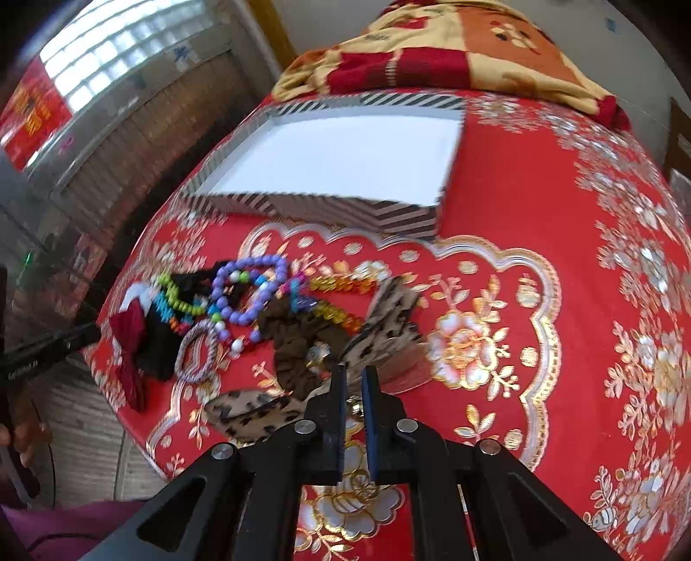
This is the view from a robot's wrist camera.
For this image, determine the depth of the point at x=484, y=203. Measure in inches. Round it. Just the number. 8
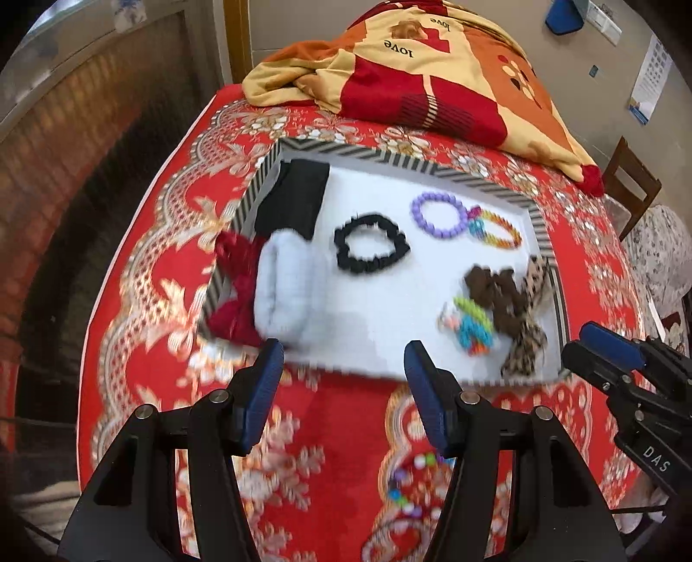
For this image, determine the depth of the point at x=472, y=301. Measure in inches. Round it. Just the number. 9
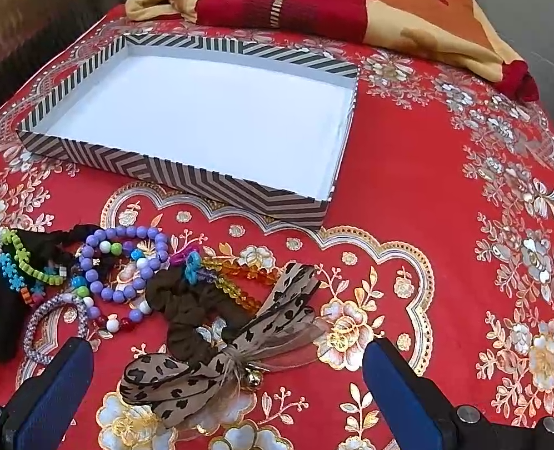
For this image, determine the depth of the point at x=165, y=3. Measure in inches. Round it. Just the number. 21
